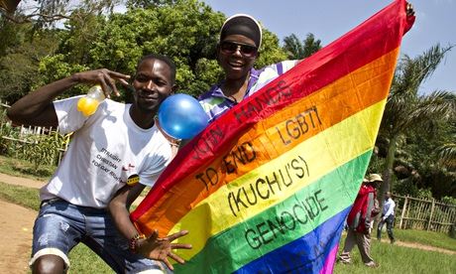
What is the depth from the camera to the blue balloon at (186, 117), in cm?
312.5
